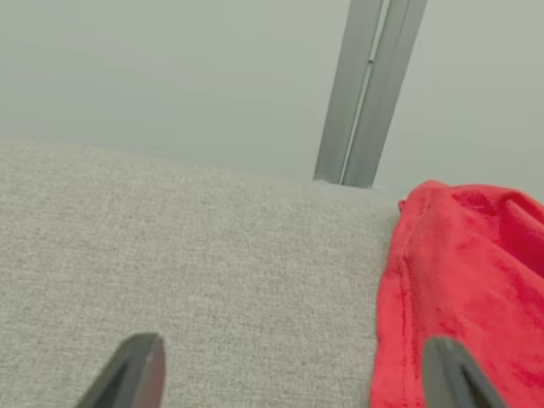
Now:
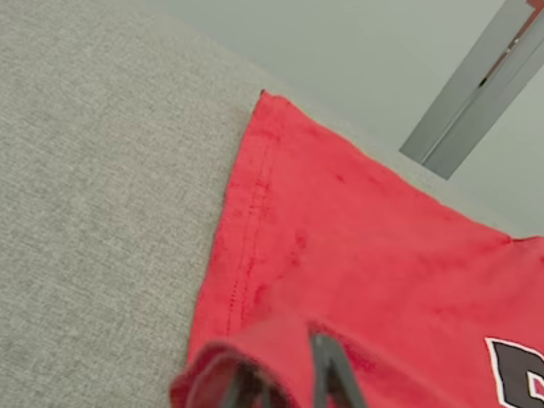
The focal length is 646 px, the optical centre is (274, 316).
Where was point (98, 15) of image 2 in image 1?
out of view
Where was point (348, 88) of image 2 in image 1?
[243, 121]
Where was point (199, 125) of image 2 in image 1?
[16, 251]
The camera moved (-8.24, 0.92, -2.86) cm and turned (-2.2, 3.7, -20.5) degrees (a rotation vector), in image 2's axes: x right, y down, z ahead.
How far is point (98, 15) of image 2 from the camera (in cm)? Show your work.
In image 1: out of view, so can't triangulate
Estimated depth: about 36.7 cm
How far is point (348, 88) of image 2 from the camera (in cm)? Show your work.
In image 1: (243, 121)
Lens distortion: small
With the camera's turn undone = (243, 121) rotated by (2.2, -3.7, 20.5) degrees = (277, 88)
Parallax in x = 277 - 348 = -71 px
Pixels from centre = 277 - 274 = 3 px
Depth = (focal length * move right - pixels from centre * move ahead) / parallax = (646 * (-8.24) - 3 * (-2.86)) / (-71) = (-5323.04 - (-8.58)) / (-71) = -5314.46 / (-71) = 74.9 cm
